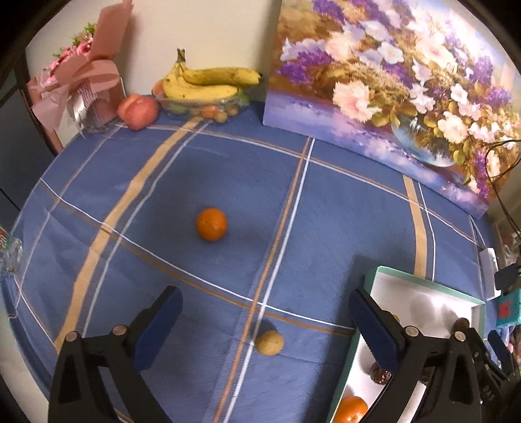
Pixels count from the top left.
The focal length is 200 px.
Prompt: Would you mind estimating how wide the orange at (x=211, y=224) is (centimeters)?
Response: About 3.6 centimeters across.

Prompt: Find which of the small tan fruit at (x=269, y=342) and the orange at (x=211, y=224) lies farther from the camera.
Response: The orange is the farther one.

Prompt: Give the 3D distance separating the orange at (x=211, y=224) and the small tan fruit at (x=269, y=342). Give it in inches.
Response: Around 5.2 inches.

